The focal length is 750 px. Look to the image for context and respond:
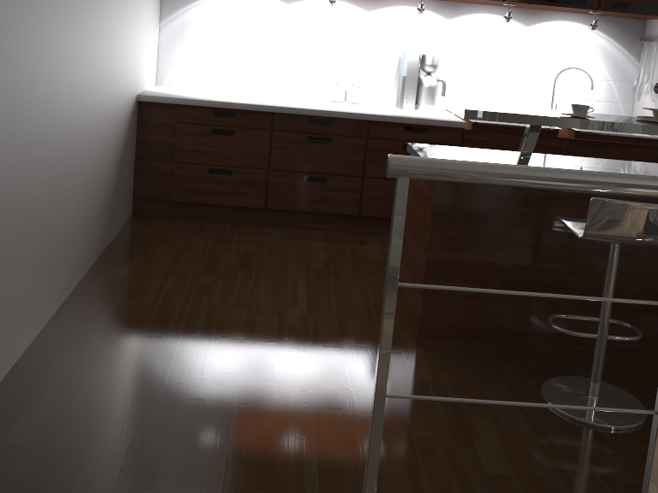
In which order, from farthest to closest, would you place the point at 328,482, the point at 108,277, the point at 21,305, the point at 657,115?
1. the point at 108,277
2. the point at 657,115
3. the point at 21,305
4. the point at 328,482

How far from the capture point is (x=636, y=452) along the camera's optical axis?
2.73 metres

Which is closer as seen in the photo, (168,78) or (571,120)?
(571,120)

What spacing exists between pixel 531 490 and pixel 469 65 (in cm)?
352

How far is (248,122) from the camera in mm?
4719

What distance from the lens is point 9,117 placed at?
2.47 meters

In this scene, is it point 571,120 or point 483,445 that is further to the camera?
point 571,120

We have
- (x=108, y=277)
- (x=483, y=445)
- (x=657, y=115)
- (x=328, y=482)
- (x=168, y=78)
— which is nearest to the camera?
(x=328, y=482)

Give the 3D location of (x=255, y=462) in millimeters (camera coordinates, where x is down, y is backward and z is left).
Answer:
(652, -2452, 227)

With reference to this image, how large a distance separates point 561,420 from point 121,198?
280 centimetres

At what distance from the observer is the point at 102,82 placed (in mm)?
3667

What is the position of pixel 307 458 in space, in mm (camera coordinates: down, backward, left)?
(653, -2501, 68)

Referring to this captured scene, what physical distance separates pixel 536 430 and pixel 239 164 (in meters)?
2.65

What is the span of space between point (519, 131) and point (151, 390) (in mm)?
3093

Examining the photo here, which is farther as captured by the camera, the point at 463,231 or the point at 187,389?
the point at 463,231

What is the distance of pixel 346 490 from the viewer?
2.37 metres

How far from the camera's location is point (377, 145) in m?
4.81

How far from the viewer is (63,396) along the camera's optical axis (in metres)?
2.70

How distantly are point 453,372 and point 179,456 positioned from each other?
48.0 inches

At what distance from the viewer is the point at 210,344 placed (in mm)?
3201

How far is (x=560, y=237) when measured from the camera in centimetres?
327

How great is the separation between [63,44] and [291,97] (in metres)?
2.43

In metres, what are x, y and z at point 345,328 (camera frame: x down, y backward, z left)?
(0.36, -3.49, -0.07)
